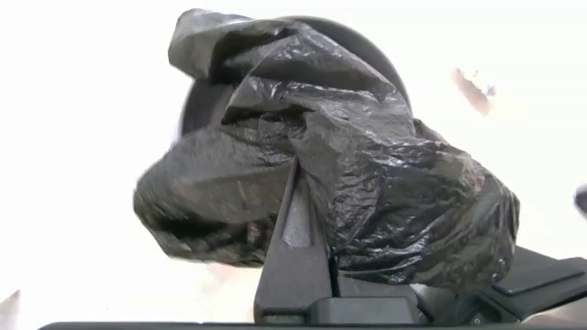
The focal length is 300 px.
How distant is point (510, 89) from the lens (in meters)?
0.604

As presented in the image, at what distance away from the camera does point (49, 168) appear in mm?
454

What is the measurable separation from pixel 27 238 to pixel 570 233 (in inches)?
41.82

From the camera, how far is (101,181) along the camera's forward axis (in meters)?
0.470

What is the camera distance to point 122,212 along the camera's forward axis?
48.0 cm

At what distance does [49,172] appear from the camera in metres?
0.455

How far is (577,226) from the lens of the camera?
2.178 ft

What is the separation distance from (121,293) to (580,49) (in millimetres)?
998

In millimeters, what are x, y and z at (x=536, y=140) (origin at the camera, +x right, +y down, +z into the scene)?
(531, -52, 631)

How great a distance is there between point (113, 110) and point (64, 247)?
234 millimetres

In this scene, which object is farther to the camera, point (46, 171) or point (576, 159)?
point (576, 159)

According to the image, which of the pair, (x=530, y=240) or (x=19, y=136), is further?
(x=530, y=240)

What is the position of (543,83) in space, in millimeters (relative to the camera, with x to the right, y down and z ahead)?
(531, -169, 613)

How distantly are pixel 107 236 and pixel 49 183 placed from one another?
118 mm

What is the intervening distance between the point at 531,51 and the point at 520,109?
116mm

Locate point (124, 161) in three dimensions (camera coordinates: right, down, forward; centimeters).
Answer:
(-26.1, -0.5, 47.1)

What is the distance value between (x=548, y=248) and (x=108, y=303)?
2.964 ft

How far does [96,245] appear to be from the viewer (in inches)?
18.98

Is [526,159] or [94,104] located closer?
[94,104]

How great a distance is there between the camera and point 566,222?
25.96 inches

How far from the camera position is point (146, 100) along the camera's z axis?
0.469m
